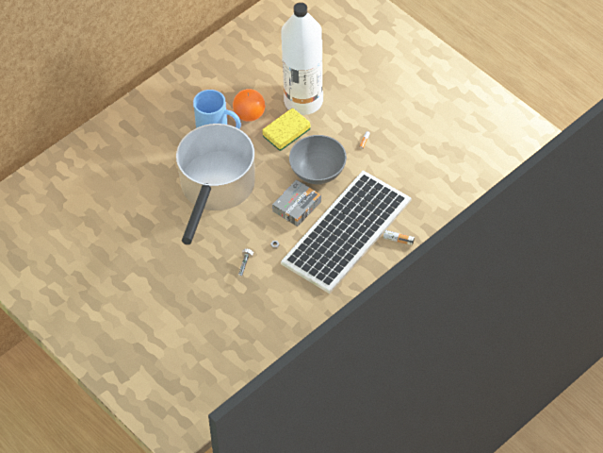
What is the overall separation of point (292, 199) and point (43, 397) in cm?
95.2

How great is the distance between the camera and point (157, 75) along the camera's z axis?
14.057 feet

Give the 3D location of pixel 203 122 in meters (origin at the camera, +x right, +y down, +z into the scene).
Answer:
(-0.218, -0.231, 4.104)

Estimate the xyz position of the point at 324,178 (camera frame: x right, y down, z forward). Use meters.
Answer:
(0.050, -0.104, 4.037)

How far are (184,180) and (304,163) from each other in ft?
0.93

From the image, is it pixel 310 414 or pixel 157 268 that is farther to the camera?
pixel 157 268

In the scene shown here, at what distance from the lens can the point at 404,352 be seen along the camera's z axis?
366.3 cm

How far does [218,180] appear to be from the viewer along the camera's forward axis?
409.7 centimetres

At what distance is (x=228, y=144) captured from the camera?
162.30 inches

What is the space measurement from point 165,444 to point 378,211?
2.334 ft

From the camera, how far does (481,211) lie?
3.51 metres

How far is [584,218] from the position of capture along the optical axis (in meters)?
3.92

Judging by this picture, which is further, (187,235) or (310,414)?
(187,235)

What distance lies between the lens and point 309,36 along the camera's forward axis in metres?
4.01

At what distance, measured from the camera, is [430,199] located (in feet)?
13.32

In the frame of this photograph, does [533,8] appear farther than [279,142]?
Yes

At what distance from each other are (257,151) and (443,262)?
0.76m

